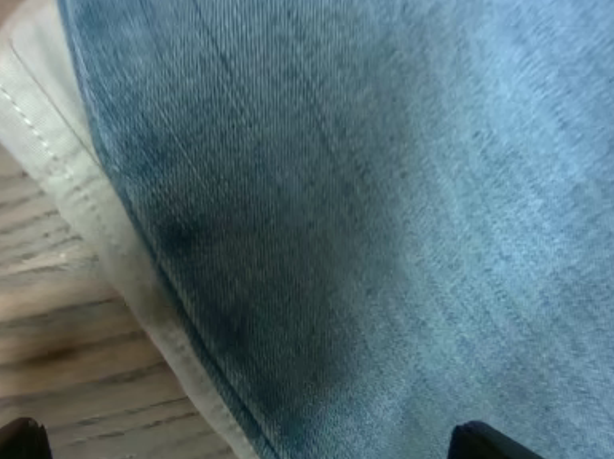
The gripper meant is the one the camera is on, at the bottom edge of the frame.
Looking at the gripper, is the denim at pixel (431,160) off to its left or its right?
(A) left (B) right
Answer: B
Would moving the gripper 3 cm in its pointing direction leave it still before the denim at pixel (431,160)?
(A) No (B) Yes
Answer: B
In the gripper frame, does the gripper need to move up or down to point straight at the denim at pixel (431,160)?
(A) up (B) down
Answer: A
